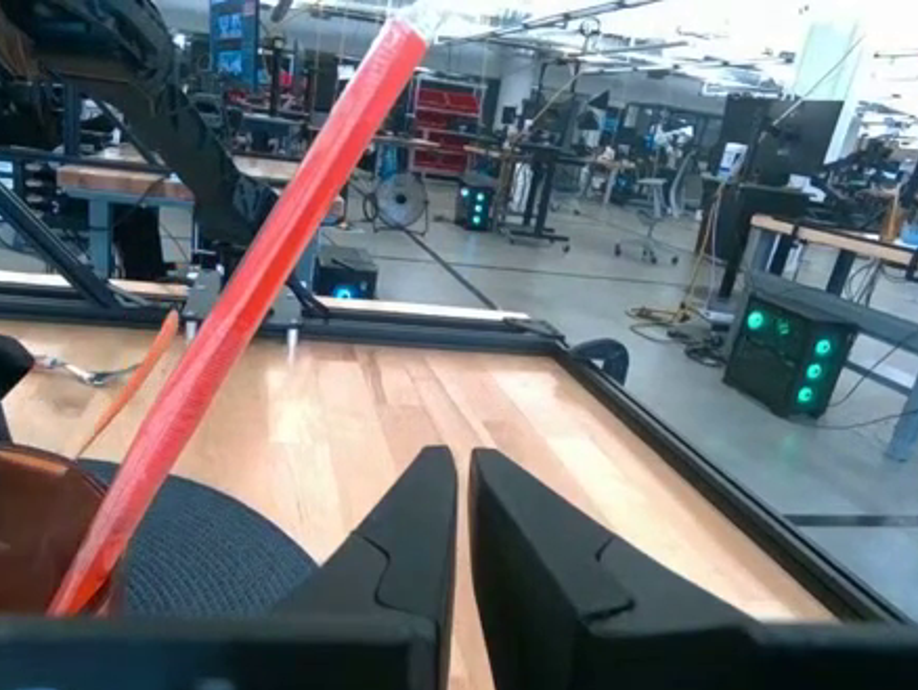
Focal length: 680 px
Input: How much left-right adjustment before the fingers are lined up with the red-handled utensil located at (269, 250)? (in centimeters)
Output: Left: 2.8 cm
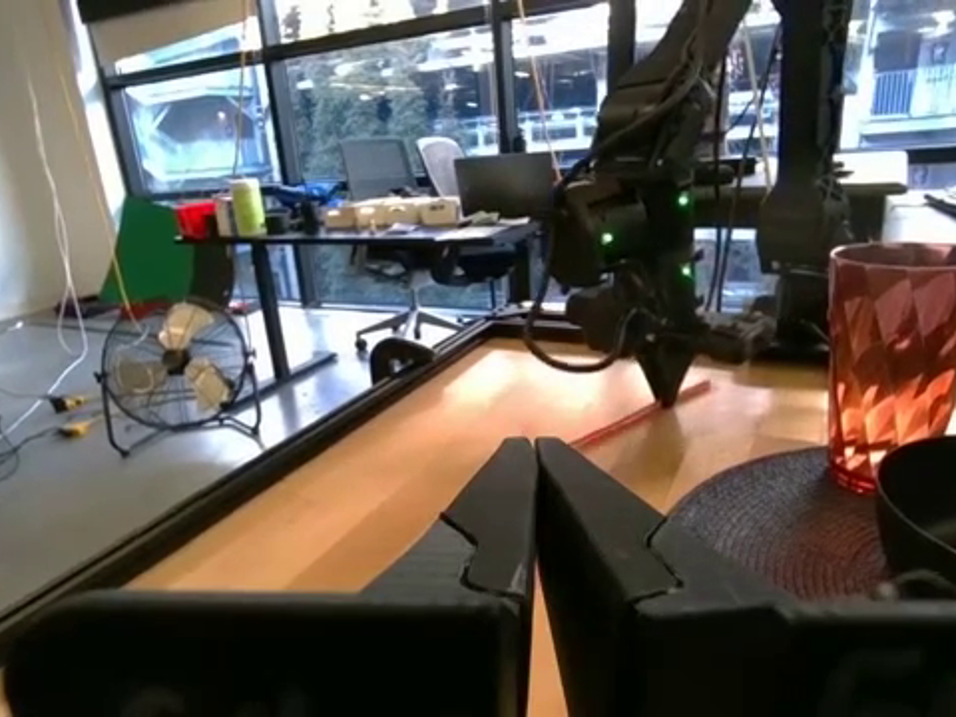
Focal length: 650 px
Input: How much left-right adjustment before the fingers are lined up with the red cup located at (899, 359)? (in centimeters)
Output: Right: 27.1 cm
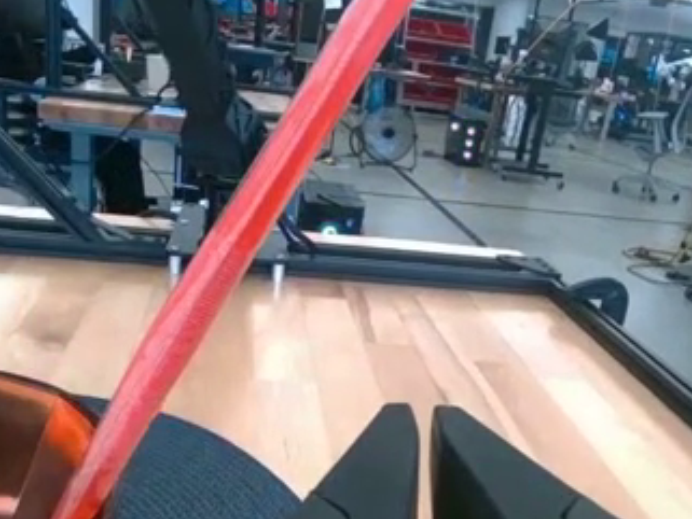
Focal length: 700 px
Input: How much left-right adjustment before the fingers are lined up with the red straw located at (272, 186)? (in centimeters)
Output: Left: 2.1 cm
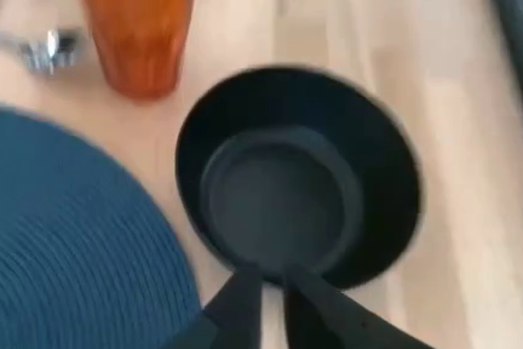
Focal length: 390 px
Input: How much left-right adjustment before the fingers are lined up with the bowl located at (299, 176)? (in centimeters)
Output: Right: 5.0 cm
